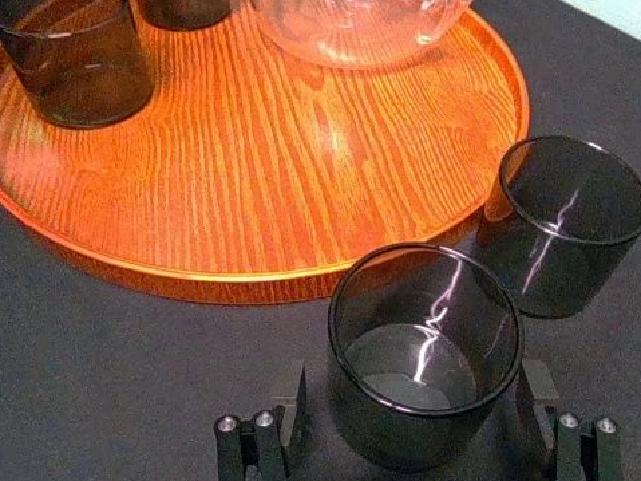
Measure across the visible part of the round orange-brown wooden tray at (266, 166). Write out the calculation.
Physical size ≈ 31.2 cm
Edges: (22, 223), (498, 36)
Size in the image = sqrt((498 - 22)^2 + (223 - 36)^2) = 511 px
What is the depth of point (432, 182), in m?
0.29
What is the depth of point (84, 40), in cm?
26.2
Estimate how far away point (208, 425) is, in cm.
20.0
